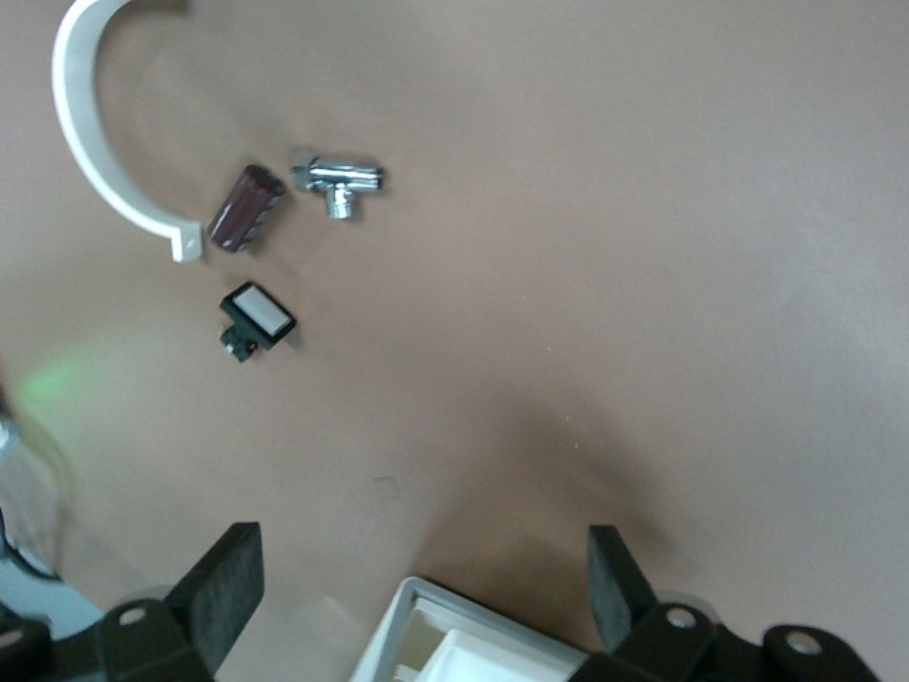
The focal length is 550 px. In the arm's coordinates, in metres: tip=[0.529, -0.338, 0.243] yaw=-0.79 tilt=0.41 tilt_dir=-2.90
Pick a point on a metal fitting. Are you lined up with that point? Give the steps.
Metal fitting: at (341, 179)
Spot straight below the gripper: (519, 288)
Offset right in the picture: about -0.117 m
Offset up in the picture: about 0.075 m
Picture right, in the arm's axes = (cos(yaw), sin(yaw)) = (cos(-0.79), sin(-0.79)) = (0.704, -0.710)
Picture up, in the arm's axes = (-sin(yaw), cos(yaw)) = (0.710, 0.704)
Move = offset right * picture right + offset up * picture up = -0.117 * (0.704, -0.710) + 0.075 * (0.710, 0.704) = (-0.029, 0.136) m
New position = tip + move = (0.529, -0.338) + (-0.029, 0.136) = (0.500, -0.202) m
Distance to move = sqrt((-0.029)^2 + 0.136^2) = 0.139 m
Lined up (within 0.02 m)? 0.139 >= 0.02, so no
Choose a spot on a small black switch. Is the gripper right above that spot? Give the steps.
Small black switch: at (257, 320)
Spot straight below the gripper: (519, 288)
Offset right in the picture: about -0.194 m
Offset up in the picture: about -0.028 m
Picture right, in the arm's axes = (cos(yaw), sin(yaw)) = (cos(-0.79), sin(-0.79)) = (0.704, -0.710)
Picture up, in the arm's axes = (-sin(yaw), cos(yaw)) = (0.710, 0.704)
Move = offset right * picture right + offset up * picture up = -0.194 * (0.704, -0.710) + (-0.028) * (0.710, 0.704) = (-0.156, 0.118) m
New position = tip + move = (0.529, -0.338) + (-0.156, 0.118) = (0.373, -0.220) m
Distance to move = sqrt((-0.156)^2 + 0.118^2) = 0.196 m
Lined up (within 0.02 m)? 0.196 >= 0.02, so no
